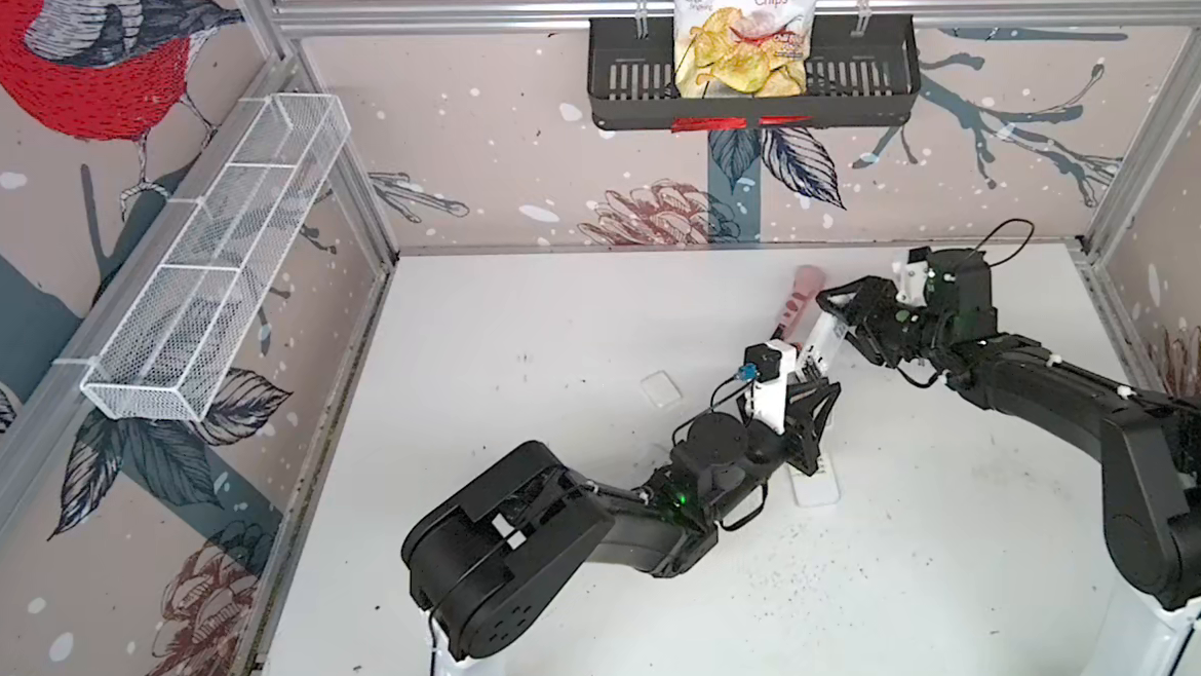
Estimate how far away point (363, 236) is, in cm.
121.4
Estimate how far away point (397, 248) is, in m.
1.269
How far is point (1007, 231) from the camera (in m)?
0.739
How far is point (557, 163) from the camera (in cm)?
114.7
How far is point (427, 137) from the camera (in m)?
1.121
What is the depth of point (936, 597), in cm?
89.5
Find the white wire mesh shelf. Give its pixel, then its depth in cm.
(275, 156), 91.3 cm
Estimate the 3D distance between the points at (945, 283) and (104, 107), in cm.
84.8
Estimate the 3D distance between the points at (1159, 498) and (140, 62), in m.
1.007
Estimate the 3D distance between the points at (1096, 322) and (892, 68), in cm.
52.5
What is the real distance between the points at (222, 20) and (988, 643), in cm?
115.2
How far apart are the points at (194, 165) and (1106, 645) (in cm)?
101.7
